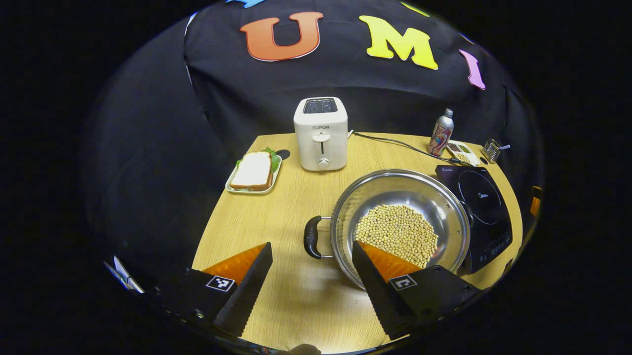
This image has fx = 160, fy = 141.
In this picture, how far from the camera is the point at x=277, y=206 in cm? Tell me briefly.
Roughly 33 centimeters.
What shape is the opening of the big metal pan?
Round, like a circle.
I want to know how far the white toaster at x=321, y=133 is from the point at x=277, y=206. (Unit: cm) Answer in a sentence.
It's about 20 centimeters.
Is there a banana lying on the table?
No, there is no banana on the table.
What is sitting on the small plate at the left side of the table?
It is a sandwich made with white bread and some green leaves.
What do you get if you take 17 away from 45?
Taking 17 away from 45 leaves 28.
